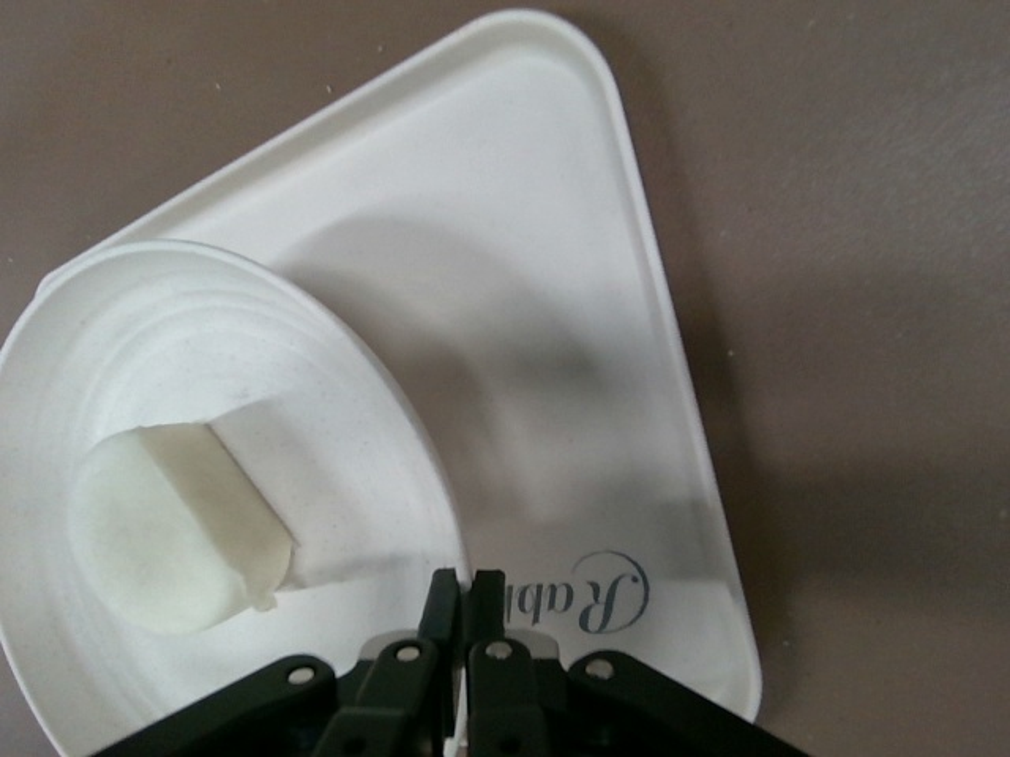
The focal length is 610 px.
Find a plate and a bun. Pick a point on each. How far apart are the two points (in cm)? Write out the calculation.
Plate: pixel (254, 347), depth ≈ 19.3 cm
Bun: pixel (172, 529), depth ≈ 17.6 cm
Offset across the image ≈ 5.6 cm
Depth offset = 19.3 − 17.6 = 1.7 cm
Total distance = √(offset across the image² + depth offset²) = √(5.6² + 1.7²) = 5.9 cm
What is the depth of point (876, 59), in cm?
14.0
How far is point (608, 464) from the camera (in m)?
0.184
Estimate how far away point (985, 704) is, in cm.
15.1
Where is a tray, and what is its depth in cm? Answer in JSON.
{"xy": [519, 237], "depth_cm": 18.4}
